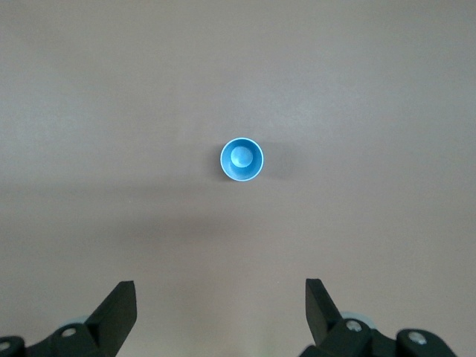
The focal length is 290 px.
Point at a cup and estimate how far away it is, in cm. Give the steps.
Position in the image: (242, 161)
Edge pixels: (226, 144), (256, 174)
Size in pixels = sqrt((256 - 226)^2 + (174 - 144)^2) = 42 px
True size: about 8.7 cm
Distance from the camera = focal length * true size / size in pixels = 290 * 8.7 / 42 = 60.1 cm
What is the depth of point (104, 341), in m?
0.12
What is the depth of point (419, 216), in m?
0.63
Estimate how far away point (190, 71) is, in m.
0.60
